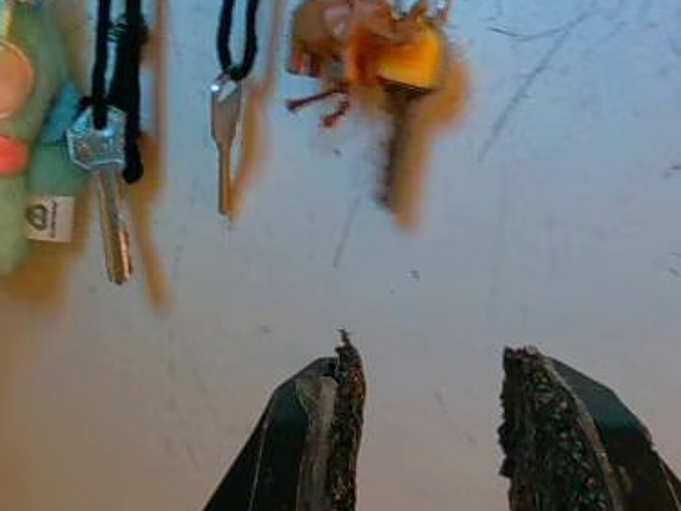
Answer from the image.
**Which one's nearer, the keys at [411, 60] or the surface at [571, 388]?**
the surface at [571, 388]

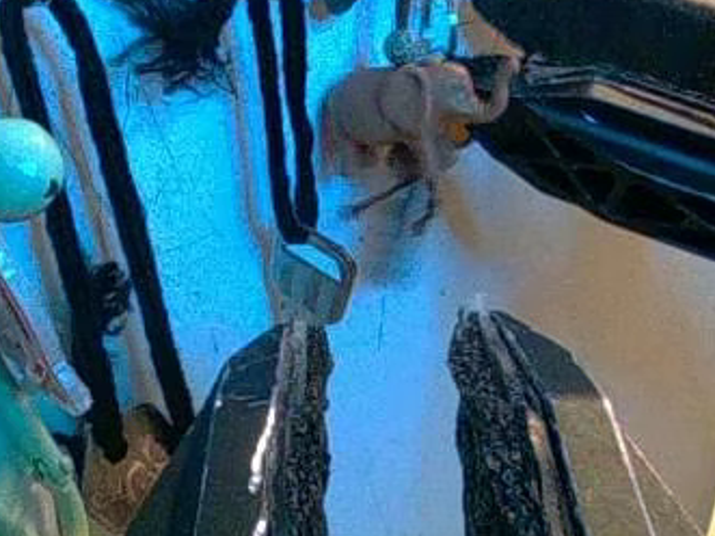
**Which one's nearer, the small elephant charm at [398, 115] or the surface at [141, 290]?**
the surface at [141, 290]

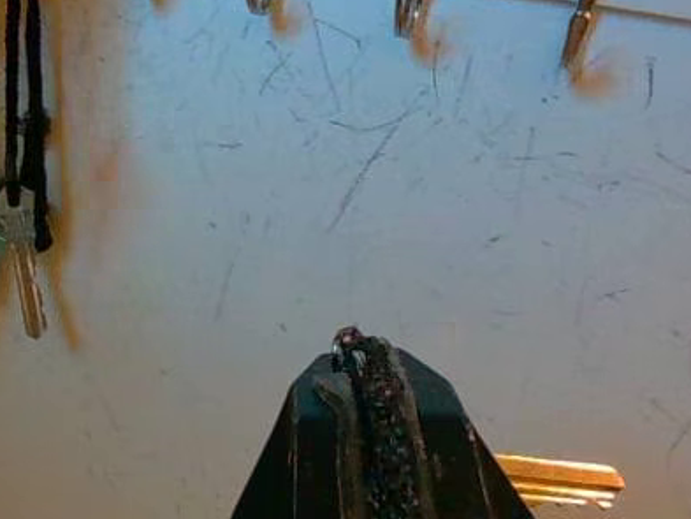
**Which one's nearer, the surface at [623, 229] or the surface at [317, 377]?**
the surface at [317, 377]

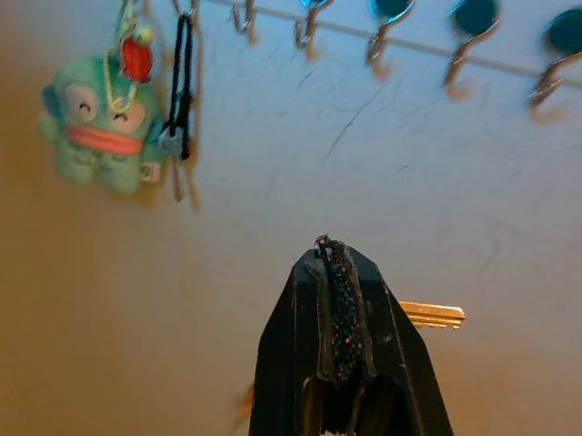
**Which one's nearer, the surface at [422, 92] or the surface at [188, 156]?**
the surface at [422, 92]

